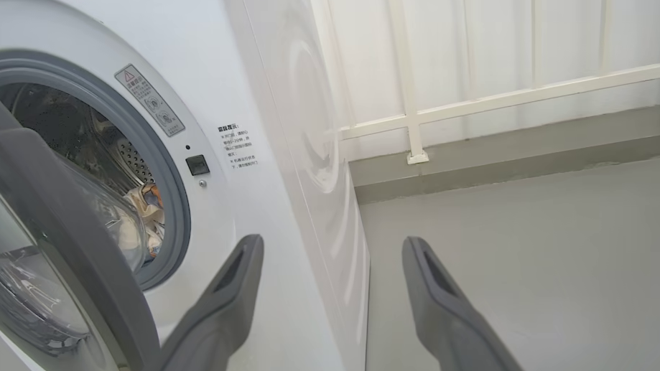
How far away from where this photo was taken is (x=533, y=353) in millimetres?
558

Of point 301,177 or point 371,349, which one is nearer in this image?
point 301,177

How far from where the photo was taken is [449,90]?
42.90 inches

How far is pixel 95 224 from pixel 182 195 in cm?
17.1

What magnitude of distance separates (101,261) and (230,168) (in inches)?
6.00

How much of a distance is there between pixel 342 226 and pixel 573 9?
935mm

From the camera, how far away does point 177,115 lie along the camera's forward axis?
1.181 ft

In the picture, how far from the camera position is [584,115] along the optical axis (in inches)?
44.65

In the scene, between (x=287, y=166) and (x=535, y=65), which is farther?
(x=535, y=65)

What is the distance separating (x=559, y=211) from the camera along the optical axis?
2.796 feet

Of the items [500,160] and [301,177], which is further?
[500,160]

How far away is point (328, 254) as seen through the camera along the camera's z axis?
1.589ft

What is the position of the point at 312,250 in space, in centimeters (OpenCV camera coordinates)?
(-2.2, 7.8, 41.7)

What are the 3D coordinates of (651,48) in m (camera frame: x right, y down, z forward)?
(0.918, -0.393, 0.984)

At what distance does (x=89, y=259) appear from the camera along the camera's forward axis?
0.754 feet

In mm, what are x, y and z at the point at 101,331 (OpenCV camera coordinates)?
(-165, 105, 243)

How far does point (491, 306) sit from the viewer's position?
66.0cm

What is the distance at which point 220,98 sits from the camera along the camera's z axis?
12.92 inches

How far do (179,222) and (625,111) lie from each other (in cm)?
135.1

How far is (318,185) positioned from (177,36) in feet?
0.832

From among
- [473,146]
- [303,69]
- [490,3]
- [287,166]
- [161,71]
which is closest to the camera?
[161,71]

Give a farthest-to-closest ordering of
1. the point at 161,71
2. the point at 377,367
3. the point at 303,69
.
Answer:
the point at 377,367 > the point at 303,69 > the point at 161,71

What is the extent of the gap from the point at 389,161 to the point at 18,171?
105.6 centimetres
